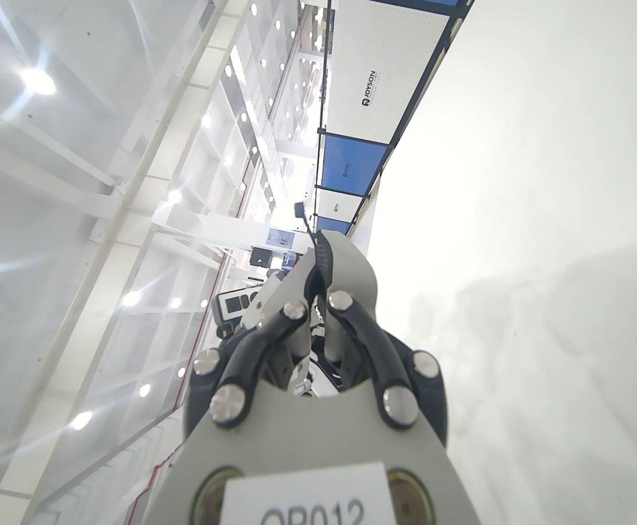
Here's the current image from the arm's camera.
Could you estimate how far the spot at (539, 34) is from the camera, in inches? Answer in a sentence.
The spot at (539, 34) is at a depth of 6.9 in.
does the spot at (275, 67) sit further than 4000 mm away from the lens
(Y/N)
Y
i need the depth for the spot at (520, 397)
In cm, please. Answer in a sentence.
From where the picture was taken, the spot at (520, 397) is about 13.3 cm away.
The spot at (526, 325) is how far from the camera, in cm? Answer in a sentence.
In this image, the depth of the spot at (526, 325) is roughly 14.1 cm.
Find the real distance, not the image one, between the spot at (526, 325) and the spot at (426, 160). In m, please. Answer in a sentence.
The actual distance between the spot at (526, 325) and the spot at (426, 160) is close to 0.286 m.
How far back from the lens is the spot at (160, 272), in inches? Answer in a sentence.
In this image, the depth of the spot at (160, 272) is roughly 221.1 in.
